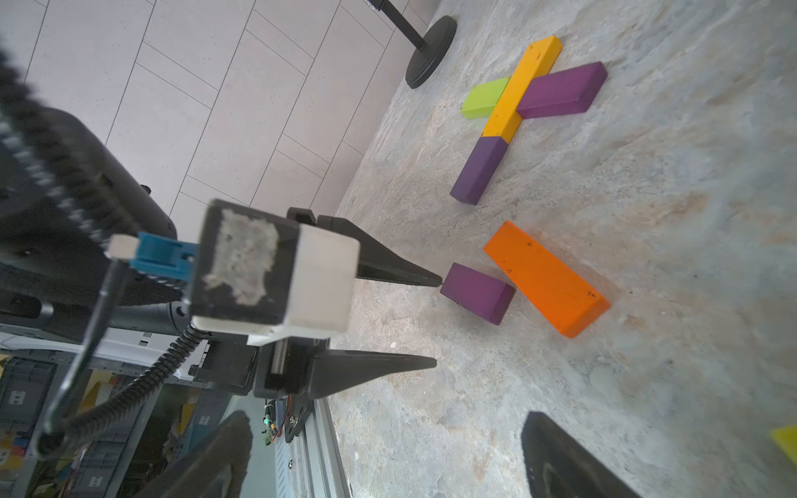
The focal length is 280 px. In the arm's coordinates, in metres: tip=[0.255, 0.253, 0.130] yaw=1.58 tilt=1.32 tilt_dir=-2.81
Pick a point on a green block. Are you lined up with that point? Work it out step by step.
Green block: pixel (480, 102)
Going straight down, the gripper lands at: (560, 460)
Error right in the picture ≈ 0.044 m (measured parallel to the ground, though from here the point appears left of the landing spot)
Error up in the picture ≈ 0.308 m
Picture right, in the arm's axes = (cos(yaw), sin(yaw)) = (cos(1.58), sin(1.58)) = (-0.009, 1.000)
Picture up, in the arm's axes = (-sin(yaw), cos(yaw)) = (-1.000, -0.009)
Move = error right · picture right + error up · picture up = 0.044 · (-0.009, 1.000) + 0.308 · (-1.000, -0.009) = (-0.308, 0.041) m
New position = tip + move = (0.255, 0.253) + (-0.308, 0.041) = (-0.053, 0.294) m
Distance to move = √((-0.308)² + 0.041²) = 0.311 m
Lined up (within 0.02 m)? 0.311 ≥ 0.02, so no
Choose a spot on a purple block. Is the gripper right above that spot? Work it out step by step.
Purple block: pixel (477, 291)
Going straight down, the gripper lands at: (560, 460)
Error right in the picture ≈ -0.017 m
Error up in the picture ≈ 0.105 m
Picture right, in the arm's axes = (cos(yaw), sin(yaw)) = (cos(1.58), sin(1.58)) = (-0.009, 1.000)
Picture up, in the arm's axes = (-sin(yaw), cos(yaw)) = (-1.000, -0.009)
Move = error right · picture right + error up · picture up = -0.017 · (-0.009, 1.000) + 0.105 · (-1.000, -0.009) = (-0.105, -0.018) m
New position = tip + move = (0.255, 0.253) + (-0.105, -0.018) = (0.150, 0.235) m
Distance to move = √((-0.105)² + (-0.018)²) = 0.107 m
Lined up (within 0.02 m)? 0.107 ≥ 0.02, so no
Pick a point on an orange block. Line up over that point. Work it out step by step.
Orange block: pixel (568, 301)
Going straight down, the gripper lands at: (560, 460)
Error right in the picture ≈ 0.040 m
Error up in the picture ≈ 0.068 m
Picture right, in the arm's axes = (cos(yaw), sin(yaw)) = (cos(1.58), sin(1.58)) = (-0.009, 1.000)
Picture up, in the arm's axes = (-sin(yaw), cos(yaw)) = (-1.000, -0.009)
Move = error right · picture right + error up · picture up = 0.040 · (-0.009, 1.000) + 0.068 · (-1.000, -0.009) = (-0.068, 0.039) m
New position = tip + move = (0.255, 0.253) + (-0.068, 0.039) = (0.187, 0.292) m
Distance to move = √((-0.068)² + 0.039²) = 0.078 m
Already lined up (within 0.02 m)? 0.078 ≥ 0.02, so no
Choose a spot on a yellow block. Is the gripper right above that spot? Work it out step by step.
Yellow block: pixel (538, 59)
Going straight down, the gripper lands at: (560, 460)
Error right in the picture ≈ 0.103 m (measured parallel to the ground, though from here the point appears left of the landing spot)
Error up in the picture ≈ 0.280 m
Picture right, in the arm's axes = (cos(yaw), sin(yaw)) = (cos(1.58), sin(1.58)) = (-0.009, 1.000)
Picture up, in the arm's axes = (-sin(yaw), cos(yaw)) = (-1.000, -0.009)
Move = error right · picture right + error up · picture up = 0.103 · (-0.009, 1.000) + 0.280 · (-1.000, -0.009) = (-0.281, 0.100) m
New position = tip + move = (0.255, 0.253) + (-0.281, 0.100) = (-0.026, 0.353) m
Distance to move = √((-0.281)² + 0.100²) = 0.298 m
Lined up (within 0.02 m)? 0.298 ≥ 0.02, so no
